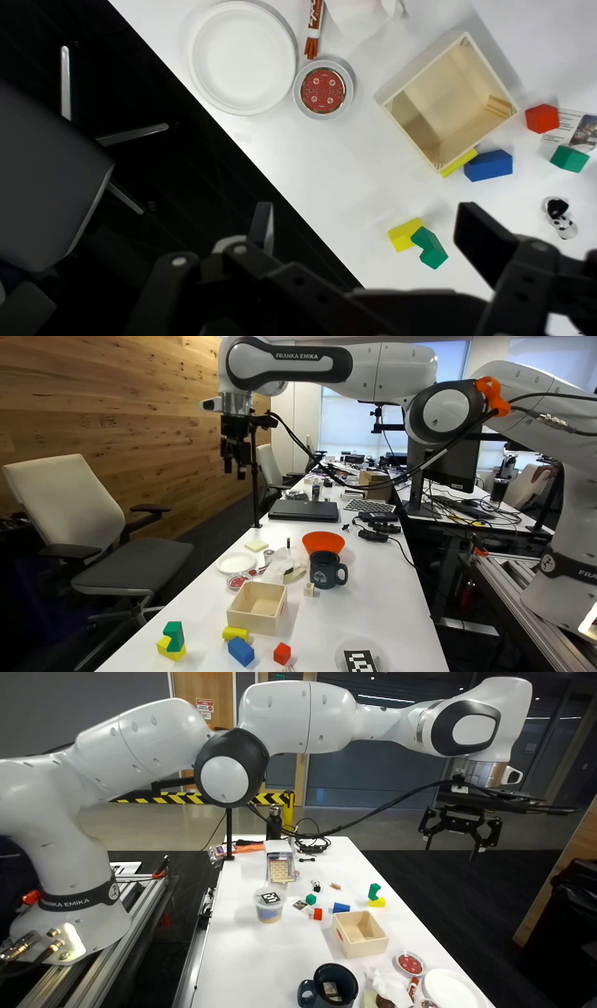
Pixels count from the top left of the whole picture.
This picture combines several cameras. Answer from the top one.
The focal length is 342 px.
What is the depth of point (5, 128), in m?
0.760
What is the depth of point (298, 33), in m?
0.466
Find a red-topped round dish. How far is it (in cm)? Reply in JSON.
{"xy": [324, 90], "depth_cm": 49.4}
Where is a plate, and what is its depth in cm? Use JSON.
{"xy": [242, 58], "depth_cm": 48.1}
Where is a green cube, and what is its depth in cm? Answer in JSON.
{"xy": [569, 159], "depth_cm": 50.2}
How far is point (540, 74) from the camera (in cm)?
48.0
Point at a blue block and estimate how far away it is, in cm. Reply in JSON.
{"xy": [488, 165], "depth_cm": 50.8}
